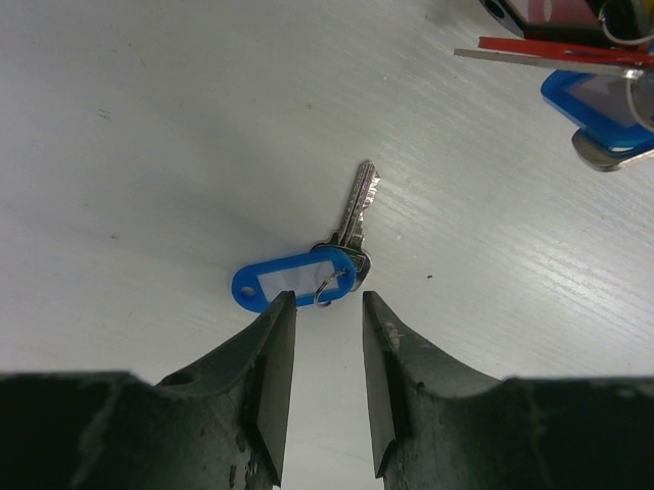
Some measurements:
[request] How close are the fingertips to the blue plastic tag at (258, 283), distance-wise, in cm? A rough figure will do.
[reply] Around 3 cm
